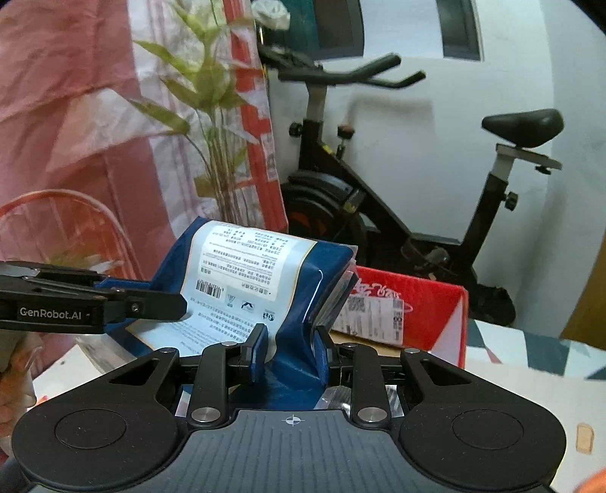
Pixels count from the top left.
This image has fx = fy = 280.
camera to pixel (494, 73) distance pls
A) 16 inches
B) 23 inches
B
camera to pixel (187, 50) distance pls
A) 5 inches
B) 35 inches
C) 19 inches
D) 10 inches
C
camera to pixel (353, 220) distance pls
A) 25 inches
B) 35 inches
B
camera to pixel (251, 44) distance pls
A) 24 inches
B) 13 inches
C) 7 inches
A
